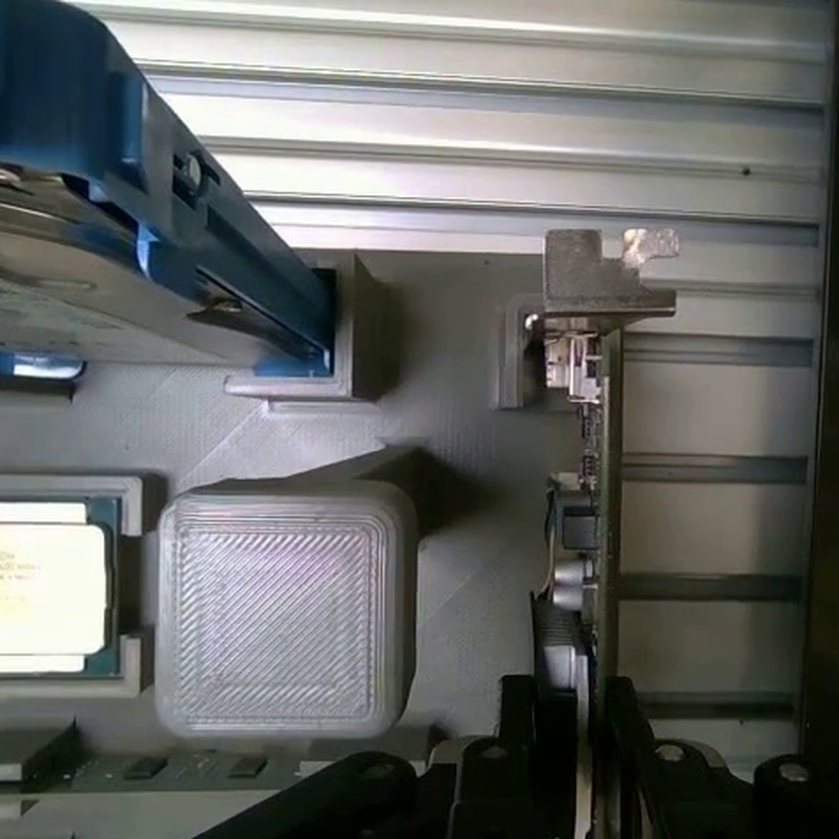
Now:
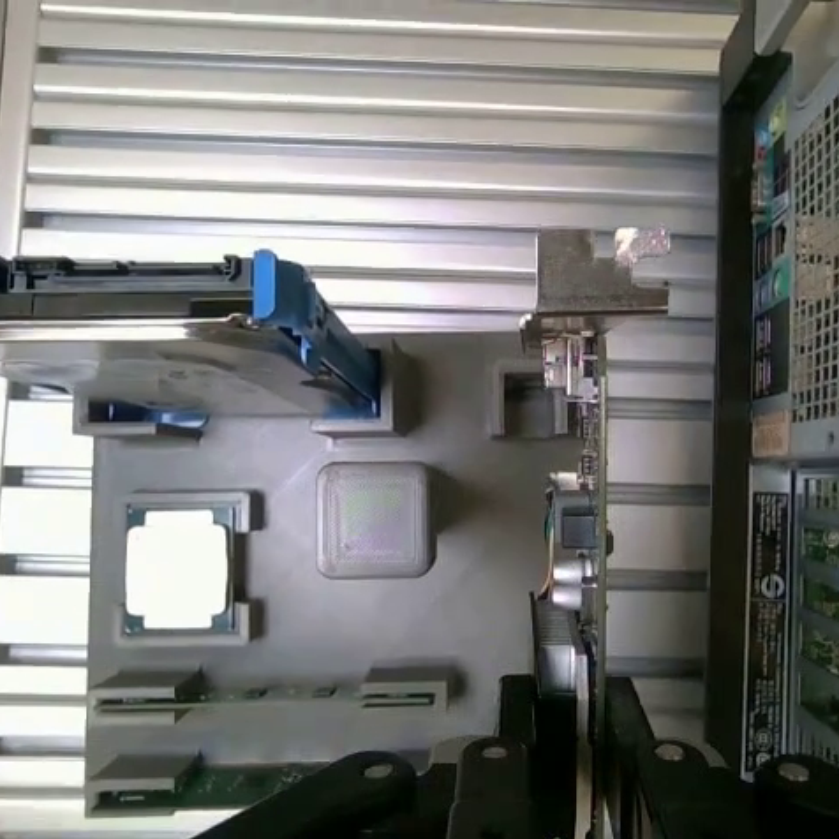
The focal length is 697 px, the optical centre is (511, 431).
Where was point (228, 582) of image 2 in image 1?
[109, 607]
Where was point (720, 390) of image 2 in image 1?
[827, 325]
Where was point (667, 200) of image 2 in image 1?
[754, 51]
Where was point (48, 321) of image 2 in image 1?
out of view
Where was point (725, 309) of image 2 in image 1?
[836, 208]
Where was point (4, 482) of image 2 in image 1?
out of view
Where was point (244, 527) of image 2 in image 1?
[133, 528]
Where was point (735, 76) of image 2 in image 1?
out of view
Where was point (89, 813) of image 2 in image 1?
out of view
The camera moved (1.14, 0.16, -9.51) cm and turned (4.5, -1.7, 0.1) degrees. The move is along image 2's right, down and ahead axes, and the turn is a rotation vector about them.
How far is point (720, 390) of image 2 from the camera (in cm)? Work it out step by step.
In image 1: (827, 325)
Lens distortion: small
Without the rotation = (827, 325) rotated by (-4.5, 1.7, -0.1) degrees = (849, 379)
Parallax in x = 849 − 720 = 129 px
Pixels from centre = 849 − 511 = 338 px
Depth = (focal length × move right − pixels from centre × move ahead) / parallax = (697 × 1.14 − 338 × (-9.51)) / 129 = (794.58 − (-3214.38)) / 129 = 4008.96 / 129 = 31.1 cm
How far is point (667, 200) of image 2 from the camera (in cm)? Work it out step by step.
In image 1: (754, 51)
Lens distortion: small
Without the rotation = (754, 51) rotated by (-4.5, 1.7, -0.1) degrees = (767, 115)
Parallax in x = 767 − 667 = 100 px
Pixels from centre = 767 − 511 = 256 px
Depth = (focal length × move right − pixels from centre × move ahead) / parallax = (697 × 1.14 − 256 × (-9.51)) / 100 = (794.58 − (-2434.56)) / 100 = 3229.14 / 100 = 32.3 cm
